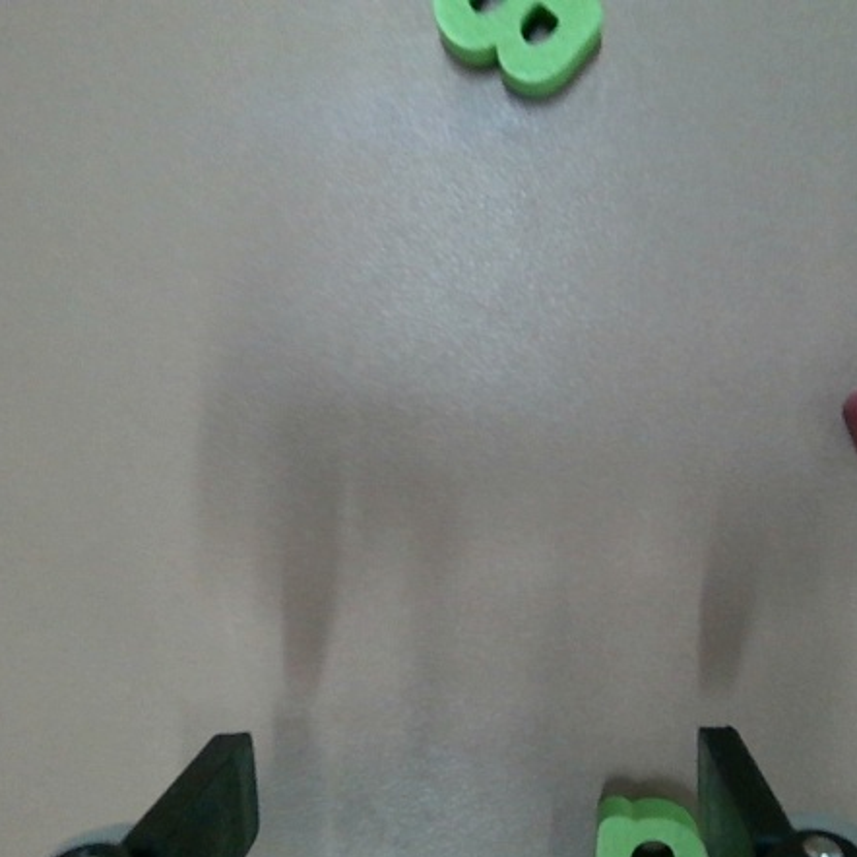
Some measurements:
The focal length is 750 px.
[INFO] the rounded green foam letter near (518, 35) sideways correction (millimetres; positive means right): 9
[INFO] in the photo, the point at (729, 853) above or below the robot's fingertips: below
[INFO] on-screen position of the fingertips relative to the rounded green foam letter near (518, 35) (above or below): below
